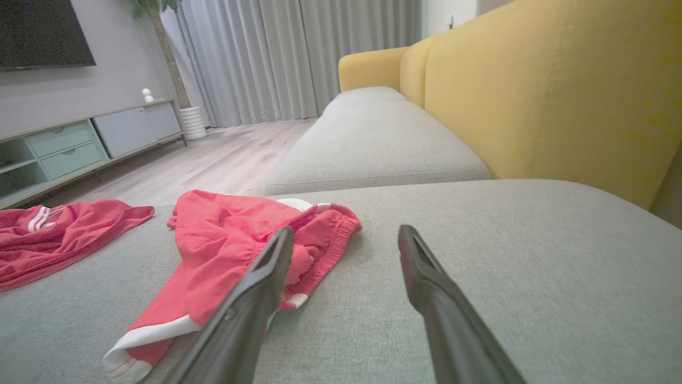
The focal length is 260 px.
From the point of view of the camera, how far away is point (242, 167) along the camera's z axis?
1.943 m

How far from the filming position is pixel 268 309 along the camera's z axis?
80 mm

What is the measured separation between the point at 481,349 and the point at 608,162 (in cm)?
64.9

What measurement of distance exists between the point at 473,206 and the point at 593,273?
5.69 inches

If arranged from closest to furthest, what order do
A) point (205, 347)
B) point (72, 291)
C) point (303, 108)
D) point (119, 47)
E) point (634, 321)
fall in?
1. point (205, 347)
2. point (634, 321)
3. point (72, 291)
4. point (119, 47)
5. point (303, 108)

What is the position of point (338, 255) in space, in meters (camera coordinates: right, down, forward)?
(-0.003, 0.042, 0.263)

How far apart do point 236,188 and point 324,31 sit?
2651 mm

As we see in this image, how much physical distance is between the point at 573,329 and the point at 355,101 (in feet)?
5.475

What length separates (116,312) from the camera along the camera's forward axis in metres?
0.243

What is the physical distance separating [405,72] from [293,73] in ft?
6.196

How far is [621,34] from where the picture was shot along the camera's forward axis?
0.388 m

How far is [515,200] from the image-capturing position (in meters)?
0.350

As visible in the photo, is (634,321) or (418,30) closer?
(634,321)

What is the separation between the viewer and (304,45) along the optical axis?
10.712 ft

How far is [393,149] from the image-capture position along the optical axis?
2.161 ft

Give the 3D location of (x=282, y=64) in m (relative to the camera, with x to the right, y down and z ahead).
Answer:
(-0.776, -1.949, 3.393)

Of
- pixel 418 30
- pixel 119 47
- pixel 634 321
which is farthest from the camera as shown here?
pixel 418 30

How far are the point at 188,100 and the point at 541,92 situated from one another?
3.647 meters

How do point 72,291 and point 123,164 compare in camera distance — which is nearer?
point 72,291

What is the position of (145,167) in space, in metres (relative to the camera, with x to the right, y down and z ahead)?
(-1.736, -0.408, 2.287)

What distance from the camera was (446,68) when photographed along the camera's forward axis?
1011 mm

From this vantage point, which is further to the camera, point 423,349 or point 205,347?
point 423,349

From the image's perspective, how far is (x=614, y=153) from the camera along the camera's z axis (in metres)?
0.471
